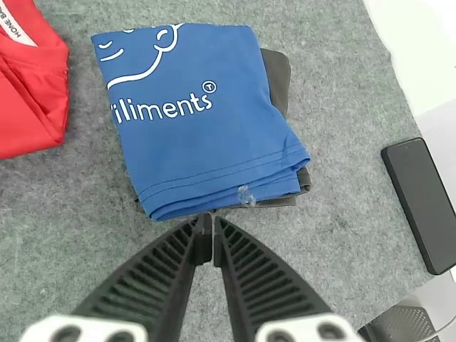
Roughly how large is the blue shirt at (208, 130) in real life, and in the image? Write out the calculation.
Physical size ≈ 16.9 cm
Endpoints: (180, 23), (229, 206)
Apparent size = sqrt((229 - 180)^2 + (206 - 23)^2) = 189 px
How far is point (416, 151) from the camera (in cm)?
42.3
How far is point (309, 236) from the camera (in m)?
0.330
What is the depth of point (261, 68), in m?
0.306
